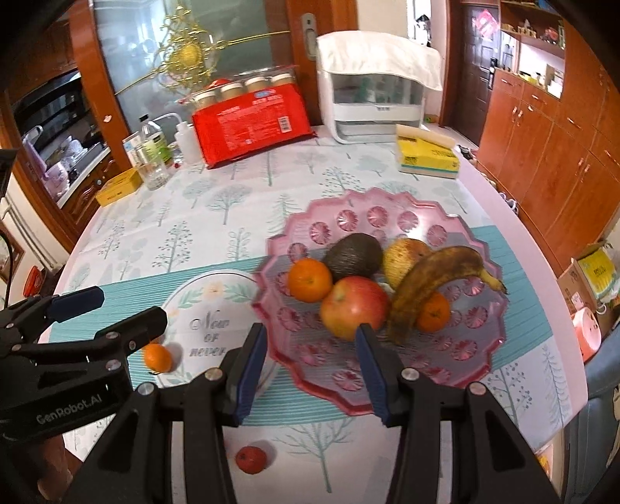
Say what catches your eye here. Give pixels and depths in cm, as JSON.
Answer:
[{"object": "browned banana", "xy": [430, 283], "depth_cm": 20.4}, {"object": "pink fruit tray", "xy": [336, 391], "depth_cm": 17.1}, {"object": "pear", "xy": [405, 256], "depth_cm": 24.4}, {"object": "apple", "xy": [354, 306], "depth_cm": 21.9}, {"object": "avocado", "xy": [352, 256], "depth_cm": 25.7}]

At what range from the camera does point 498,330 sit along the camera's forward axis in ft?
0.567

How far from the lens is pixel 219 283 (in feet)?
1.057

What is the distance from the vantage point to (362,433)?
19.4 cm

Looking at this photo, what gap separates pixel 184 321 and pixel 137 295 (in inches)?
5.00

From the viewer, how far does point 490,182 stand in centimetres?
149.9

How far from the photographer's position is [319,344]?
0.228 metres

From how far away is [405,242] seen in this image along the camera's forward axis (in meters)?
0.254

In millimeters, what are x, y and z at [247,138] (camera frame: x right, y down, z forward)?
(-154, -313, 502)

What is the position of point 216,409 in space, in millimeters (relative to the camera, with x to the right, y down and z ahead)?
(-31, 47, 63)

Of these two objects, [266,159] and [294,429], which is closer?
[294,429]

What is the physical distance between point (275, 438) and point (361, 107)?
60.9 centimetres

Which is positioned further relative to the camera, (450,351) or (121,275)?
(121,275)

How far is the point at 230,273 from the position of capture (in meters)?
0.331

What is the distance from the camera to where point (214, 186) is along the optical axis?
0.482m

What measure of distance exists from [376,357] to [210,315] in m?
0.261

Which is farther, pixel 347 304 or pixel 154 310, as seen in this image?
pixel 347 304

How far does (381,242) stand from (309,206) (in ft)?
0.354
